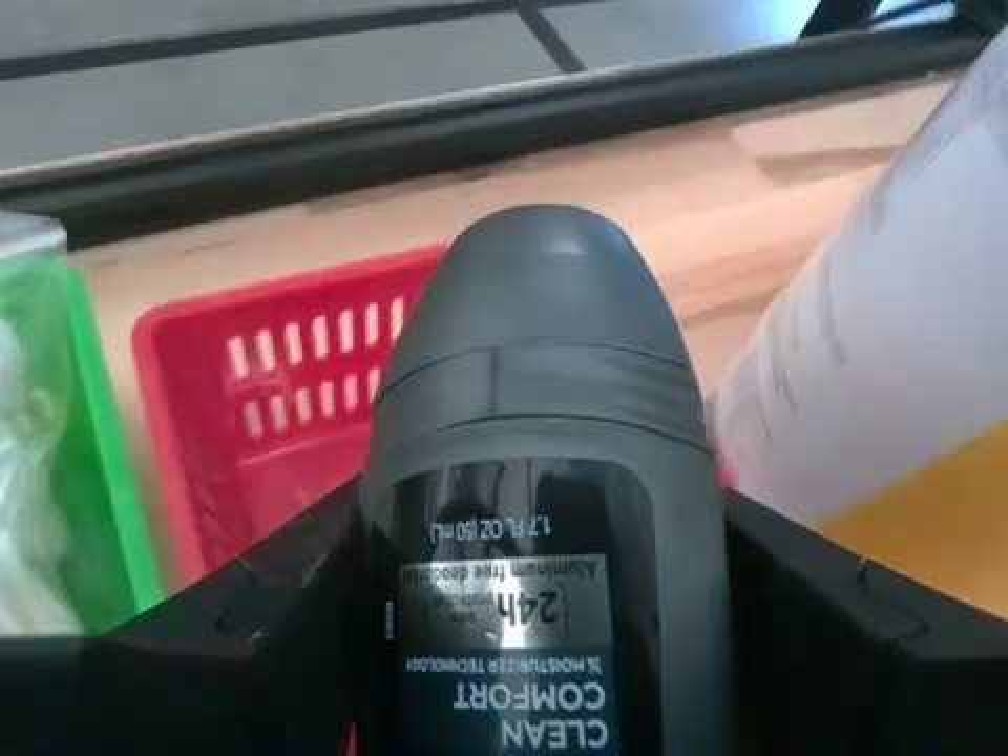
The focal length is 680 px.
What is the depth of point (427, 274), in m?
0.177
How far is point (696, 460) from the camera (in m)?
0.078
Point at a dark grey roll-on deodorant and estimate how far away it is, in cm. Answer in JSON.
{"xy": [536, 421], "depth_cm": 7.6}
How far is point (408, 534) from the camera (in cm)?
7.7
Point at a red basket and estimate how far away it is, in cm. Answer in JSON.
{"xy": [271, 400], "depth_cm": 18.3}
